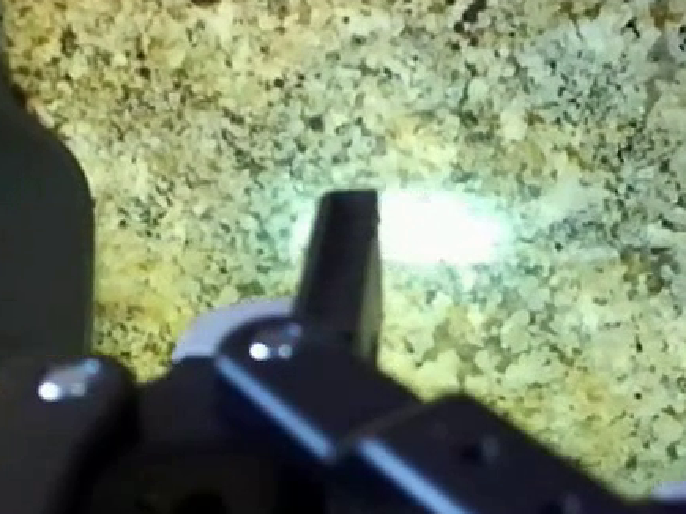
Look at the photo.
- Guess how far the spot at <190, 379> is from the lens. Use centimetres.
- 12.2cm
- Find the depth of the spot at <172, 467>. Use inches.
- 4.6in
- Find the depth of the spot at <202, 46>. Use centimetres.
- 55.7cm
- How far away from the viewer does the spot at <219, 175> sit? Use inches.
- 23.2in
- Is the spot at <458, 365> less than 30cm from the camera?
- no
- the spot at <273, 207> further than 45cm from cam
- yes
